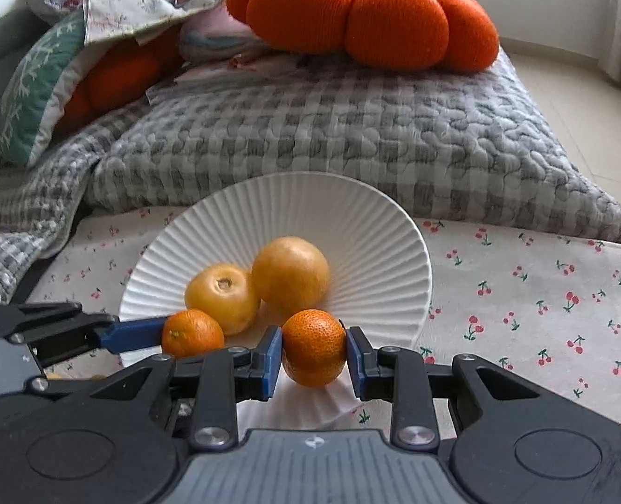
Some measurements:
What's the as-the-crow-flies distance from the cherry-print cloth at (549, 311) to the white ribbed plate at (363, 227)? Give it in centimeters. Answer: 15.3
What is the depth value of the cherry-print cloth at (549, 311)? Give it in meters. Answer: 0.204
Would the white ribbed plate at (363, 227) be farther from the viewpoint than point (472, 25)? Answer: No
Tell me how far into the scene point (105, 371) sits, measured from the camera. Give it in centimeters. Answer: 23.4
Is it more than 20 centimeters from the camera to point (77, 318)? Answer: No
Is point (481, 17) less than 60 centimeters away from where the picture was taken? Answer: Yes
